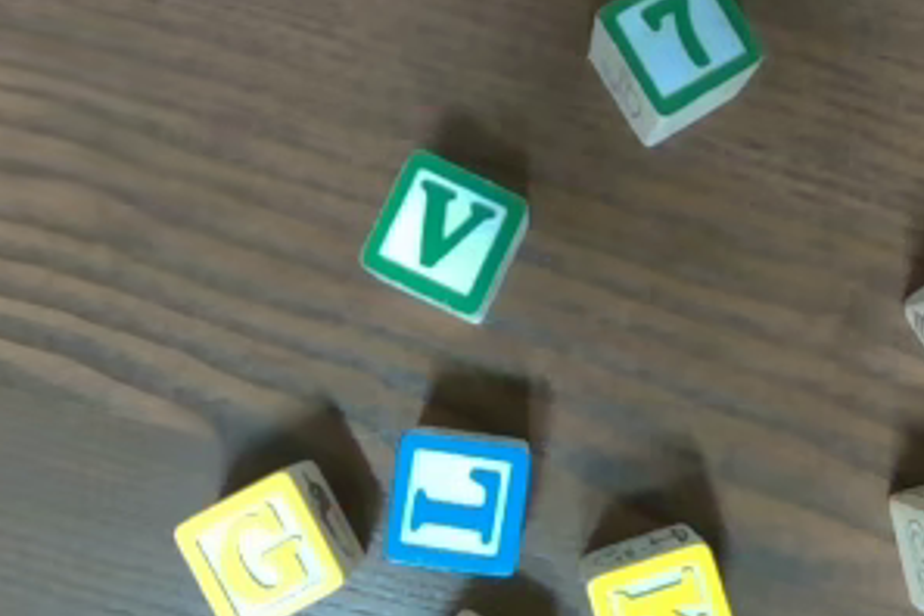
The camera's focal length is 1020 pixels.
> Jaw opening for the blue block at (465, 471)?
approximately 1.2 inches
> Find the distance between the yellow block at (658, 598) and the blue block at (465, 471).
approximately 2.1 inches
